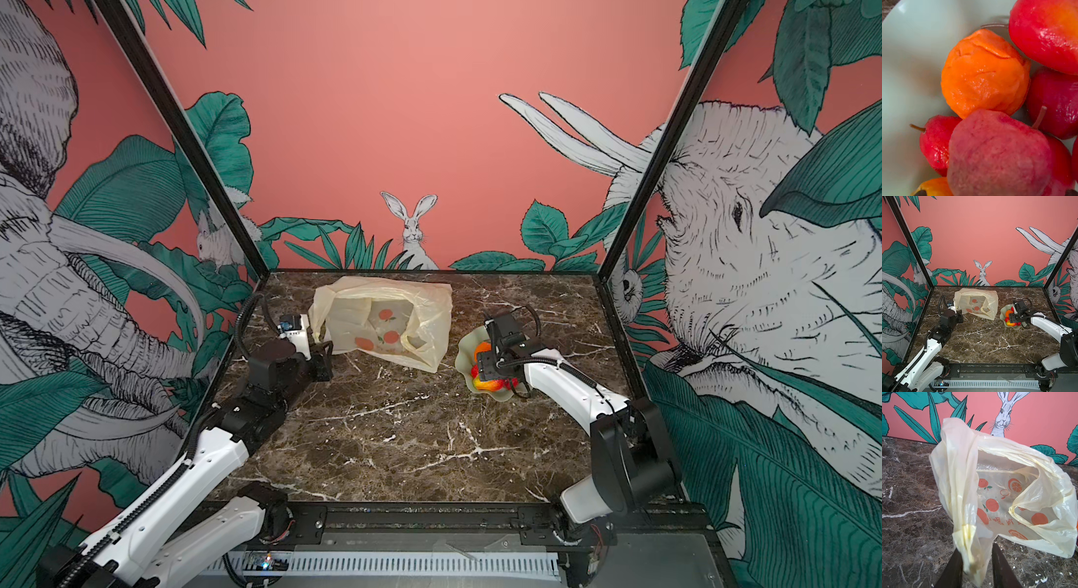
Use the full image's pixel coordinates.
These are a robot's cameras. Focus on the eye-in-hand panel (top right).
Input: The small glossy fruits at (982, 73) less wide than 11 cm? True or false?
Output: True
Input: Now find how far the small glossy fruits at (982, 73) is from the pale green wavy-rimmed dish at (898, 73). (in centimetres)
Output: 6.7
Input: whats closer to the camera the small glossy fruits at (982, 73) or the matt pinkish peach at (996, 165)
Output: matt pinkish peach
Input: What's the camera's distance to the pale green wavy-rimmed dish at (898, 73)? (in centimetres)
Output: 13.5
